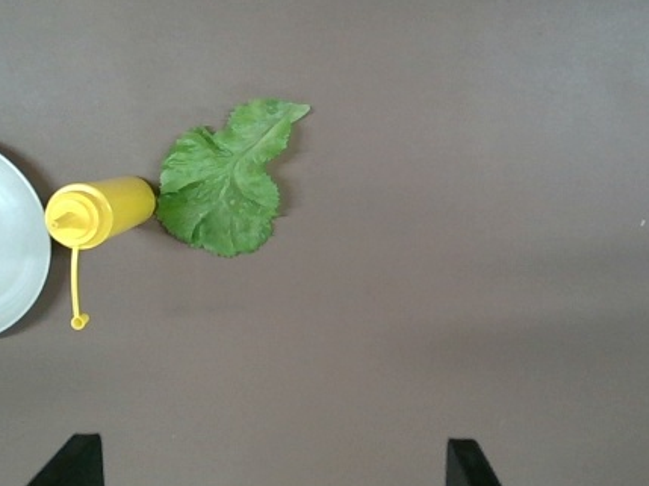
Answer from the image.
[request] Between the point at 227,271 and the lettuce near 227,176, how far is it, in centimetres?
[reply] 9.4
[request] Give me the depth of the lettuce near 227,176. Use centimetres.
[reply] 53.3
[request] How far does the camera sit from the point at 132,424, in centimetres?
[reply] 59.0
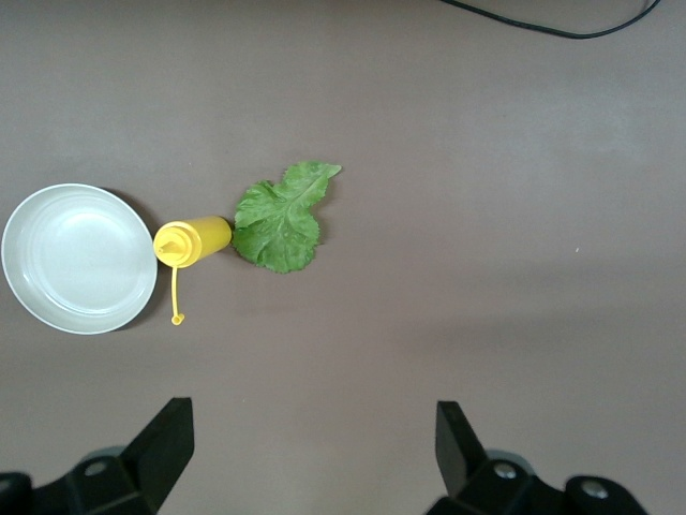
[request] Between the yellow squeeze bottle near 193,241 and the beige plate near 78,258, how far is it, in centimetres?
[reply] 24.7
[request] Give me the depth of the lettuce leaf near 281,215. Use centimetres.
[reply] 53.3
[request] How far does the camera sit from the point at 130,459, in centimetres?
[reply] 11.3
